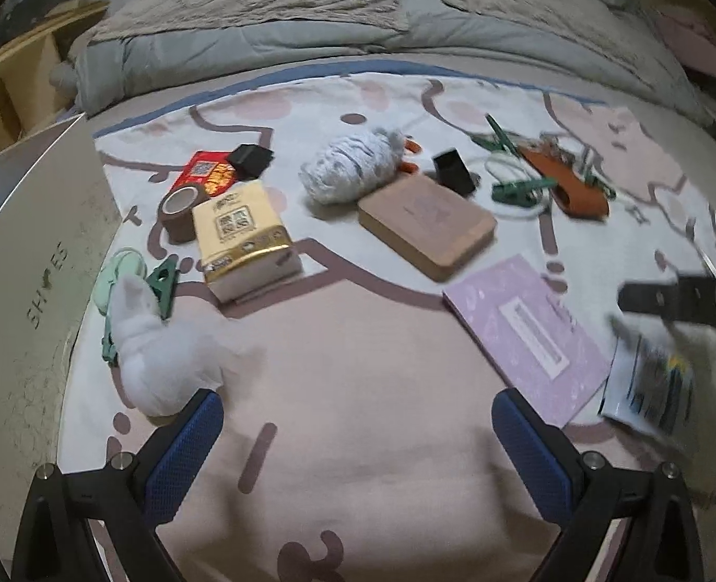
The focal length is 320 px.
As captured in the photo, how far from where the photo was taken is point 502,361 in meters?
0.149

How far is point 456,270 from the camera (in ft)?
0.603

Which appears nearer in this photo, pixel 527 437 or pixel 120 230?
pixel 527 437

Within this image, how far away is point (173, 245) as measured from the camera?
212 mm

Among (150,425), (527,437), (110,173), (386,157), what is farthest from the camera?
(110,173)

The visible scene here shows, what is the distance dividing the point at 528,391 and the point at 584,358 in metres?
0.045

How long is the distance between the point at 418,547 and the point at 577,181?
0.291 metres

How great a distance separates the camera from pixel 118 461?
59 mm

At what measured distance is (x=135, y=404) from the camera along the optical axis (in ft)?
0.385

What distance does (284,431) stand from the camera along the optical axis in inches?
5.29

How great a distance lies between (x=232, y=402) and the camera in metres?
0.143

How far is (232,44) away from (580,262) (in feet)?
2.160

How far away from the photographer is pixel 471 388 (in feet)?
0.468

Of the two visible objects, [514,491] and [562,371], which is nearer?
[514,491]

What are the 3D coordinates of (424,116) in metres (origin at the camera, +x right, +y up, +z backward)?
(0.068, 0.178, -0.288)

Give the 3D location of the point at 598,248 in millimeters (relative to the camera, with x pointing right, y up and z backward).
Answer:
(183, 34, -194)

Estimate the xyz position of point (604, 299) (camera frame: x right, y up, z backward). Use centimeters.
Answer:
(16.4, -0.4, -16.9)

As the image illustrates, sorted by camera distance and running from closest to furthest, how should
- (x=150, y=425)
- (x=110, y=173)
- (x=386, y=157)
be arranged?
(x=150, y=425)
(x=386, y=157)
(x=110, y=173)

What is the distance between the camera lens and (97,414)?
0.435 feet

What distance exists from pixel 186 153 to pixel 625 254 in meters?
0.417

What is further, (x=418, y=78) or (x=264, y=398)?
(x=418, y=78)

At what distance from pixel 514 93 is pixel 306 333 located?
1.234 ft

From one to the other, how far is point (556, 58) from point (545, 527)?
856 millimetres
